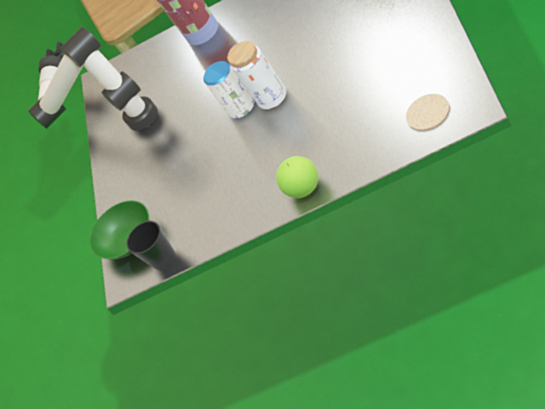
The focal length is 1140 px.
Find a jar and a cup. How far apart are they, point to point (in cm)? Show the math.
Jar: at (256, 74), depth ≈ 238.2 cm
Cup: at (151, 245), depth ≈ 234.9 cm
Gap in the image plane ≈ 41.7 cm
Depth gap = 238.2 - 234.9 = 3.3 cm
Total distance = sqrt(gap in the image plane^2 + depth gap^2) = sqrt(41.7^2 + 3.3^2) = 41.8 cm
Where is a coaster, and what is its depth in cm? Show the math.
Location: (427, 112)
Edges: (411, 127), (443, 96)
Apparent size = sqrt((443 - 411)^2 + (127 - 96)^2) = 45 px
Physical size ≈ 8.9 cm
Distance = focal length * physical size / apparent size = 1140 * 8.9 / 45 = 225.5 cm
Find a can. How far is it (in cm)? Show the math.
Location: (228, 89)
Edges: (211, 66), (246, 113)
Apparent size = sqrt((246 - 211)^2 + (113 - 66)^2) = 59 px
Physical size ≈ 13.1 cm
Distance = focal length * physical size / apparent size = 1140 * 13.1 / 59 = 253.1 cm
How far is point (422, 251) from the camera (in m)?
2.928
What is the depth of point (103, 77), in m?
2.523
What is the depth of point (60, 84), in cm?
257.8
